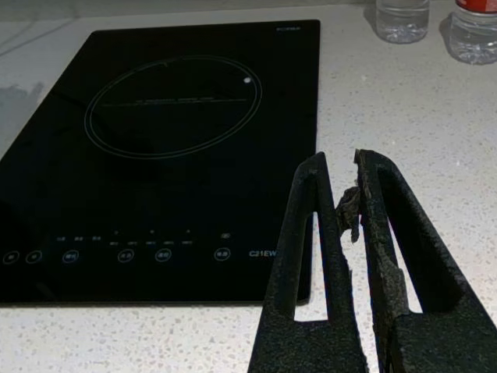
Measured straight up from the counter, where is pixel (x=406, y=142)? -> 0.0in
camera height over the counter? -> 12.2in
